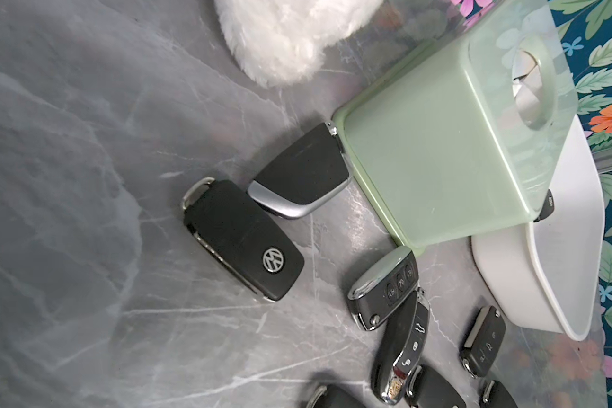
The span of the black car key at 228,224 from edge to edge is 0.033 m.
Measured from the camera, the round silver badge at 272,257 is 0.169 m away.
As the crow flies, the black car key at 228,224 to the round silver badge at 272,257 is 0.027 m.
